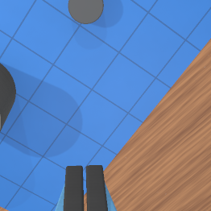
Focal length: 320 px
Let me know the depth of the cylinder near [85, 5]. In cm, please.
approx. 32.3 centimetres
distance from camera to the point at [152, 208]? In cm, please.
approx. 45.7 centimetres
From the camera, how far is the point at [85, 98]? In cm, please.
approx. 38.7 centimetres
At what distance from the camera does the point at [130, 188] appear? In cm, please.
approx. 44.2 centimetres
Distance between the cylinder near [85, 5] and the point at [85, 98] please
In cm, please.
approx. 11.3 centimetres
